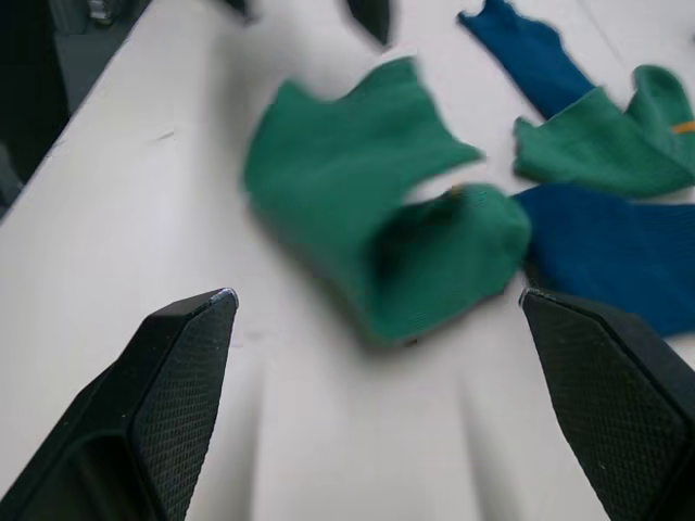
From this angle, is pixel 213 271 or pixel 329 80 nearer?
pixel 213 271

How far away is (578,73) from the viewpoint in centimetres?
33.1

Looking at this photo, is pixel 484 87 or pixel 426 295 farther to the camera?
pixel 484 87

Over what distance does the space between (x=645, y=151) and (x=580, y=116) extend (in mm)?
43

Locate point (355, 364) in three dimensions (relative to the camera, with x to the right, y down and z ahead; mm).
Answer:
(3, 38, 157)

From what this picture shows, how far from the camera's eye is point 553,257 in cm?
18.6

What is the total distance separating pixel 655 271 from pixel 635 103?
5.16 inches

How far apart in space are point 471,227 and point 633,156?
16.2cm

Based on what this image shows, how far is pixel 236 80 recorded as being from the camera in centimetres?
24.5

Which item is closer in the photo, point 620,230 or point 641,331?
point 641,331

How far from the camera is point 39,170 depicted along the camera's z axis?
183 mm

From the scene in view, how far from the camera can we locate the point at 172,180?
192 millimetres

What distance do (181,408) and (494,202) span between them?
0.150 m

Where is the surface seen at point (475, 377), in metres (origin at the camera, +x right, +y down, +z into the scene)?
(0.050, 0.046, 0.166)

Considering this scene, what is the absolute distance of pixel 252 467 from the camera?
5.17 inches

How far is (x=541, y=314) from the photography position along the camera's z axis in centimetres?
9.3

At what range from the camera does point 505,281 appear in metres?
0.181

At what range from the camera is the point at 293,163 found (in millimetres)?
177

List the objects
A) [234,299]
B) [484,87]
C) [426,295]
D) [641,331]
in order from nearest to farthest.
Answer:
[641,331] < [234,299] < [426,295] < [484,87]

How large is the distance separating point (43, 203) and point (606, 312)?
7.88 inches

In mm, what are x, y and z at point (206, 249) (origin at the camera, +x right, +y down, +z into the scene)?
(-57, -5, 173)

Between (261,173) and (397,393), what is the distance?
105 millimetres

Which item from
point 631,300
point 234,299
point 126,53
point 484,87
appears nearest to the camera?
point 234,299
